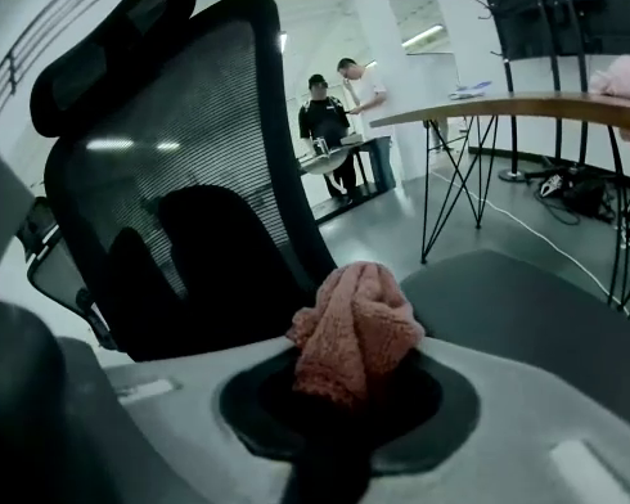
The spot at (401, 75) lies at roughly 4.1 ft from the camera.
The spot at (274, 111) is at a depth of 0.7 ft.
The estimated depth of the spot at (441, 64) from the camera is 4.9 ft.
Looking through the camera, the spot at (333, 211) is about 5.9 ft away.
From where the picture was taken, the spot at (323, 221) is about 5.9 ft away.
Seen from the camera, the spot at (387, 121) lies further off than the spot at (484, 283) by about 1.4 ft.
